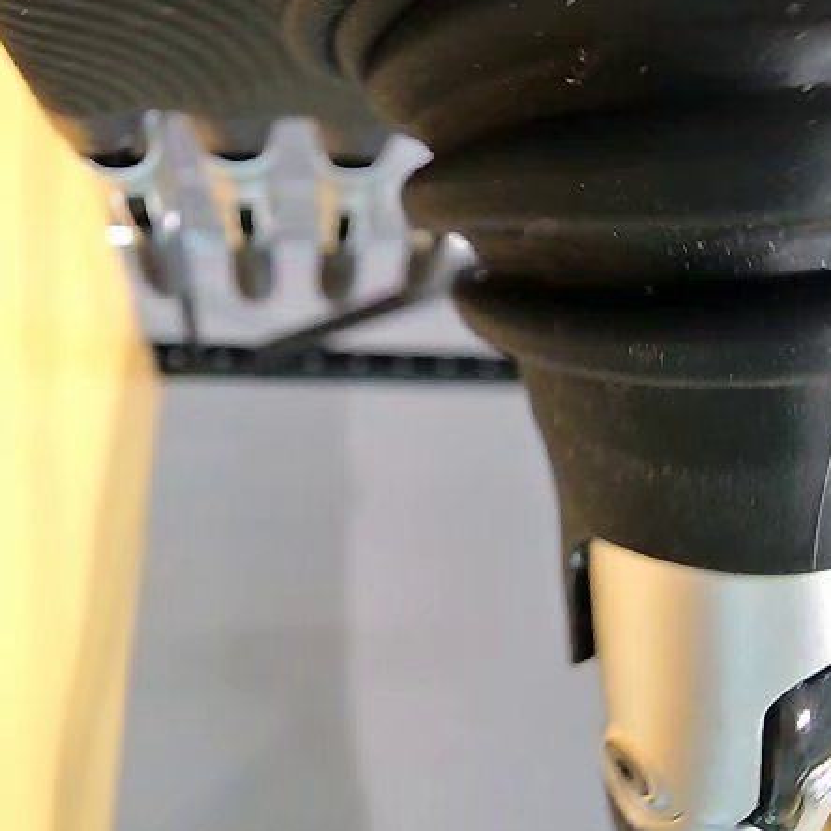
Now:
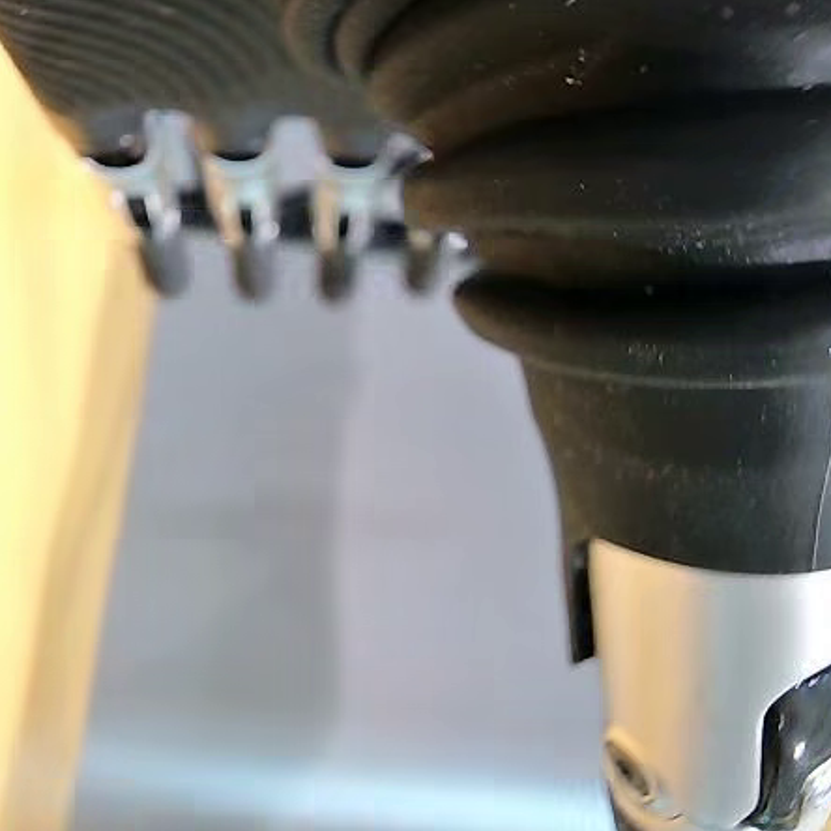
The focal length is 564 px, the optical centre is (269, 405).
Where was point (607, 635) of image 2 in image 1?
on the gripper
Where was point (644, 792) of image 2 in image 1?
on the gripper
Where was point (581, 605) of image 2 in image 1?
on the gripper
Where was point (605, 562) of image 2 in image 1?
on the gripper
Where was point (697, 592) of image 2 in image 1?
on the gripper
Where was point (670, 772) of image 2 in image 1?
on the gripper
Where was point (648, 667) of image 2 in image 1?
on the gripper
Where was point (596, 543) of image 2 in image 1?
on the gripper
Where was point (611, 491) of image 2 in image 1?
on the gripper
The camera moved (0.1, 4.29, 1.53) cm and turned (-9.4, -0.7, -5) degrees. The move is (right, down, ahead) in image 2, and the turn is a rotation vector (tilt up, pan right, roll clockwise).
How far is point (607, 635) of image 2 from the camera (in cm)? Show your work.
Match in image 1: it moves with the camera, so can't triangulate
Depth by eye: about 6.8 cm
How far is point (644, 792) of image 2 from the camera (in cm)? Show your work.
Match in image 1: it moves with the camera, so can't triangulate
Depth by eye: about 6.7 cm
